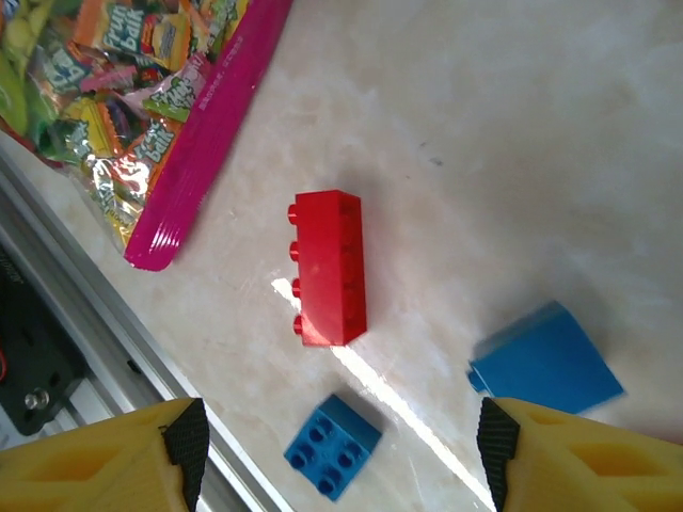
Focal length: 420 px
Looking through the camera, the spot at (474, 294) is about 18 cm away.
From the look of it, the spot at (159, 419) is 8 cm from the camera.
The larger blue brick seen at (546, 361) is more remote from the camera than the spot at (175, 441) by 7 cm.
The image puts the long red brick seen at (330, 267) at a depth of 17 cm.
